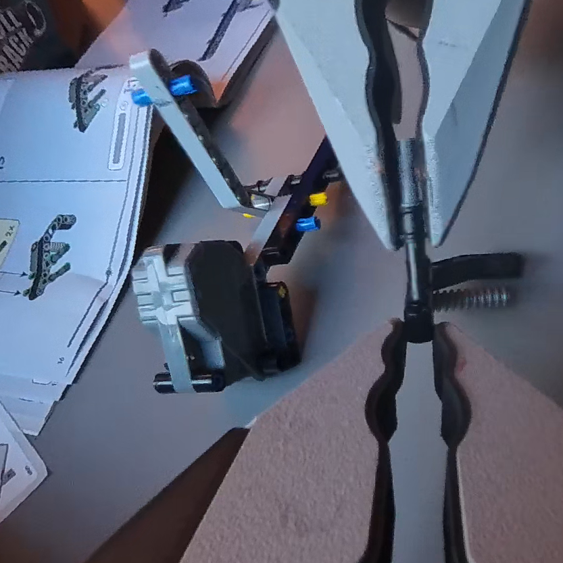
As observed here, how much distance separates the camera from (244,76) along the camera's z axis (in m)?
0.341

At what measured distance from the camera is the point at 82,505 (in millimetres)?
209

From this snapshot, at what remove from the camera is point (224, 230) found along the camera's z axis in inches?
10.63

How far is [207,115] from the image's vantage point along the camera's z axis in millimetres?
331

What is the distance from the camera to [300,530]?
74 millimetres

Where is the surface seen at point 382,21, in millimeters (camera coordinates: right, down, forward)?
(28, -67, 155)

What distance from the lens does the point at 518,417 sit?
0.088 m

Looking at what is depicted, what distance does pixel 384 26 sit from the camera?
0.155 metres

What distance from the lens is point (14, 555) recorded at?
0.208 m

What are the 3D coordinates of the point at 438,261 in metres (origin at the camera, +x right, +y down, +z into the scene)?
(0.056, -0.007, 0.192)

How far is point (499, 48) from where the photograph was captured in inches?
5.05
